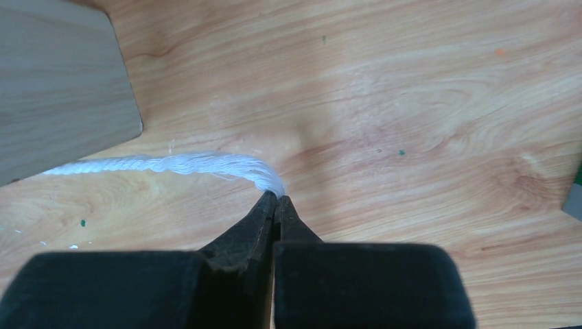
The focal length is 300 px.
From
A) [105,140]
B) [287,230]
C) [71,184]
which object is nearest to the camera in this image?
[287,230]

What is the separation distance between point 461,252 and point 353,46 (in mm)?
151

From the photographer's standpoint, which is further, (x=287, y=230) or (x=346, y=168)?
(x=346, y=168)

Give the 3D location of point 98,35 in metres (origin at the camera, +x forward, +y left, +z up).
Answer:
(0.164, 0.106, 0.072)

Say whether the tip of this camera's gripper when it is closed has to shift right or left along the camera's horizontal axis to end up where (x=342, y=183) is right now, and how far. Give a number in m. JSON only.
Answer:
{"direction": "right", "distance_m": 0.041}

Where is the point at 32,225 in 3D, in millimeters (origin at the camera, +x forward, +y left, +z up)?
(228, 200, -49)

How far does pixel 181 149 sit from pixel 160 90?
0.128 ft

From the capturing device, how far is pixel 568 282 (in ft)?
0.632

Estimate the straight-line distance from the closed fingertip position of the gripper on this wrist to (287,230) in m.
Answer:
0.058

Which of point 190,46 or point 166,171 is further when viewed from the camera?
point 166,171

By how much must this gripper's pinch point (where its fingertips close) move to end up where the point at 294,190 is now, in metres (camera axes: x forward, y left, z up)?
(0.045, -0.010, 0.000)

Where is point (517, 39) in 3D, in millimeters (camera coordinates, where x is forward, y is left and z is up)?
(156, -123, 66)

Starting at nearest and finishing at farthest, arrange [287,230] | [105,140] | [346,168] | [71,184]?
[287,230] → [105,140] → [346,168] → [71,184]

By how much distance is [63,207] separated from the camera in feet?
0.721

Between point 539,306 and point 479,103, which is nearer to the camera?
point 479,103

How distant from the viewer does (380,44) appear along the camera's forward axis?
6.46 inches

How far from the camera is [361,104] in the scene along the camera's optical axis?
174mm

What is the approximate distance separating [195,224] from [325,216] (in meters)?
0.093

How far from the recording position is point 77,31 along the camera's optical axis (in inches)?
5.93

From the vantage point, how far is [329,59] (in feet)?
0.555

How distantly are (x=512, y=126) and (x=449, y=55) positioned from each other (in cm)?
5.6

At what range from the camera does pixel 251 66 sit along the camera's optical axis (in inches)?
6.90

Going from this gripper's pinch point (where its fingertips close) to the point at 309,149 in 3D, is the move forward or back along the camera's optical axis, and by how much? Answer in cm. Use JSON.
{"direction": "forward", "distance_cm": 3.7}

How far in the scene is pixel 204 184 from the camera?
0.201 m

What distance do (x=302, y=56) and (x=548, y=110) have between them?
142 mm

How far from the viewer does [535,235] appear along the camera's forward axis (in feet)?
0.609

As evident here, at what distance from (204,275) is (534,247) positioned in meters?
0.229
